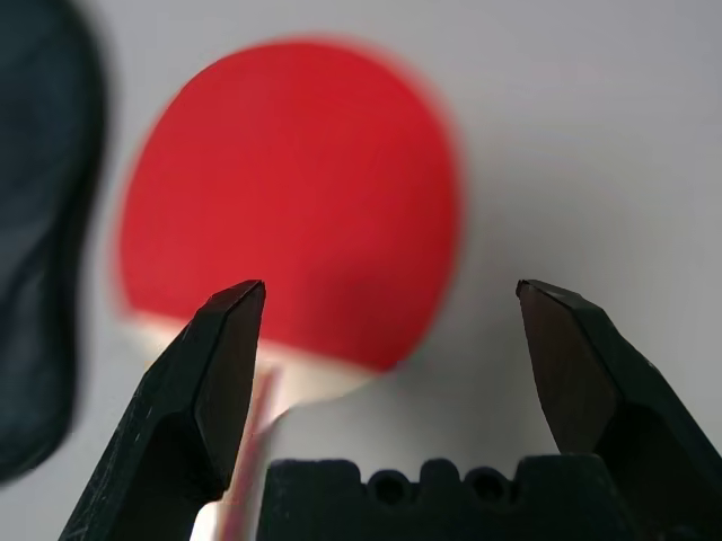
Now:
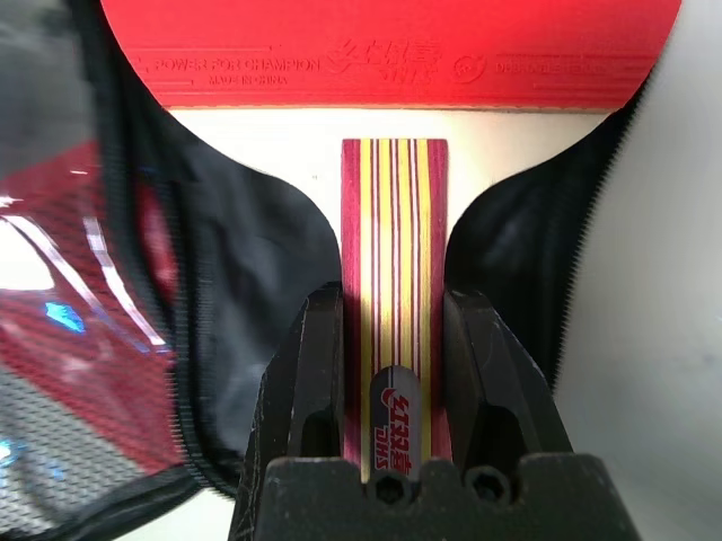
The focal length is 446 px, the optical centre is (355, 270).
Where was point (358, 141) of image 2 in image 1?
out of view
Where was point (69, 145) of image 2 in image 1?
out of view
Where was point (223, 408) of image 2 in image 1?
out of view
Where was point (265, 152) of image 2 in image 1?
out of view
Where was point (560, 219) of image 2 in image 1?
[60, 249]
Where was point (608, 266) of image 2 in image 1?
[98, 271]
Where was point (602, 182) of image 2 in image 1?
[88, 222]
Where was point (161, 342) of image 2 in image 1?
out of view
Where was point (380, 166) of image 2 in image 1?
out of view
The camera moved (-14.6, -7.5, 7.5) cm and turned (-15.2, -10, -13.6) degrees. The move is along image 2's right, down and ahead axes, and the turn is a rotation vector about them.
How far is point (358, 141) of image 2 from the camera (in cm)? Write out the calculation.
In image 1: out of view, so can't triangulate
Depth ≈ 11.3 cm
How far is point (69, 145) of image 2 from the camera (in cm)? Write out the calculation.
In image 1: out of view, so can't triangulate
Depth ≈ 15.8 cm
